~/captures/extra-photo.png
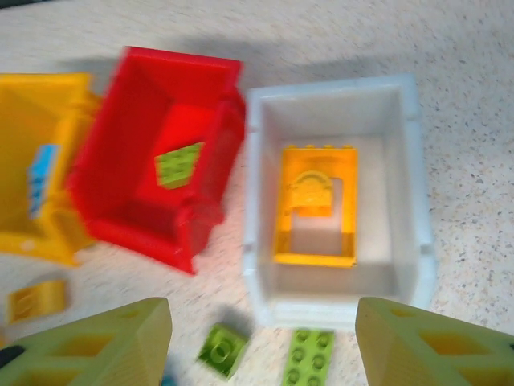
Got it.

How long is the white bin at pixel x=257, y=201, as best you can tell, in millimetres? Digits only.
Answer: 184
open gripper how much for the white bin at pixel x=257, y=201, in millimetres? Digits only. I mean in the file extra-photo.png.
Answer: 119
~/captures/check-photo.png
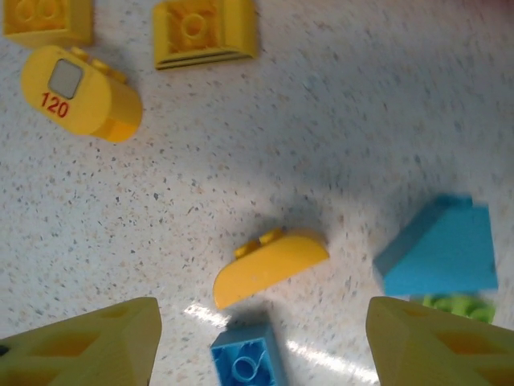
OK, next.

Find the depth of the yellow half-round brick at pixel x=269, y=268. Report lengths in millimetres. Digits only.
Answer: 155
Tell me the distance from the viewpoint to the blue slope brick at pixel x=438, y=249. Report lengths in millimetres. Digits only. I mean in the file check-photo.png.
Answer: 140
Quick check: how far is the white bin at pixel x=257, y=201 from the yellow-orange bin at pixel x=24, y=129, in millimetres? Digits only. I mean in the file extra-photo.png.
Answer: 298
